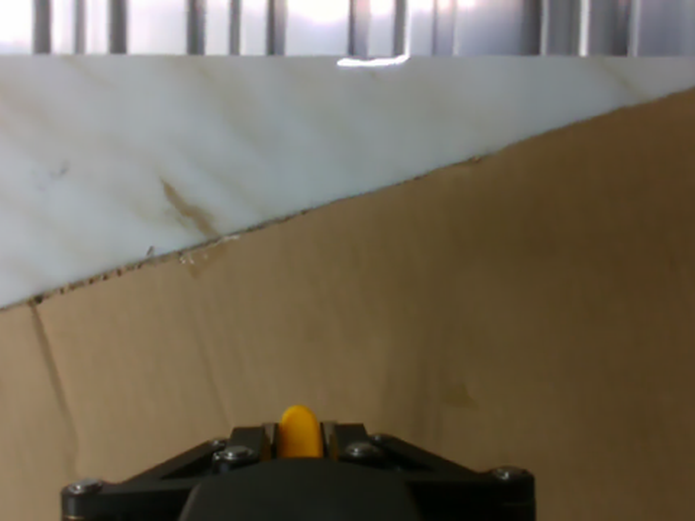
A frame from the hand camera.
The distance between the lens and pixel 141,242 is 32.3 centimeters.
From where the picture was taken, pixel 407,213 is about 31.0 centimeters away.
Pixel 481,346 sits 31.0 centimeters from the camera.
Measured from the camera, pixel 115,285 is 32.2 centimeters away.
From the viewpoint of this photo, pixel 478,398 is 31.2 centimeters away.
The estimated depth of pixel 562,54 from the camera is 30.5 centimeters.
